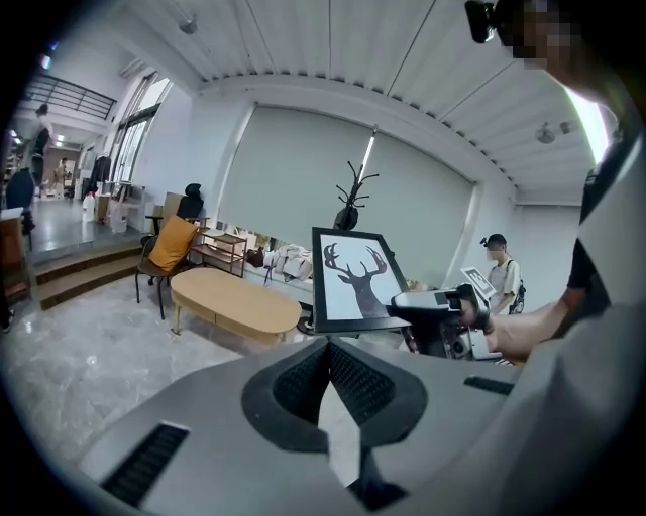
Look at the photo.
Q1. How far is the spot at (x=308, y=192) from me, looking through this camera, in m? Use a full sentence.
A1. In camera coordinates, the spot at (x=308, y=192) has a depth of 1.745 m.

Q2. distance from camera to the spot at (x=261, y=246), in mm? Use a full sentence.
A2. The range from the camera to the spot at (x=261, y=246) is 1867 mm.

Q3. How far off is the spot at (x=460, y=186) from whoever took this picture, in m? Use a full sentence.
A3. The range from the camera to the spot at (x=460, y=186) is 1.618 m.

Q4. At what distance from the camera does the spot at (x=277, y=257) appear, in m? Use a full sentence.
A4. The range from the camera to the spot at (x=277, y=257) is 1.805 m.

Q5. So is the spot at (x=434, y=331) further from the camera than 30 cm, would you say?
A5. Nope.

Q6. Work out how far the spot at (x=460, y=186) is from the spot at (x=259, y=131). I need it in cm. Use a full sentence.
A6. The distance of the spot at (x=460, y=186) from the spot at (x=259, y=131) is about 286.9 cm.

